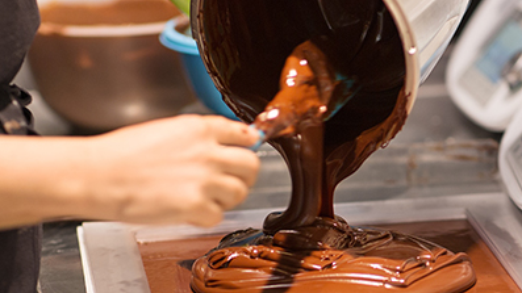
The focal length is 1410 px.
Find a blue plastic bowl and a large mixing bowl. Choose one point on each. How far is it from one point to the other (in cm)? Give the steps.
Blue plastic bowl: at (195, 67), depth ≈ 118.2 cm
Large mixing bowl: at (107, 55), depth ≈ 121.2 cm
Difference in the image plane ≈ 7.7 cm
Depth difference = 121.2 − 118.2 = 3.0 cm
Total distance = √(difference in the image plane² + depth difference²) = √(7.7² + 3.0²) = 8.3 cm
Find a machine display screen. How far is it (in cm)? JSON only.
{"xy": [505, 47], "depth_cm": 125.8}
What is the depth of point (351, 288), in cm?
92.7
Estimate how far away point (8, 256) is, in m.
0.918
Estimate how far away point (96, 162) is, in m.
0.773
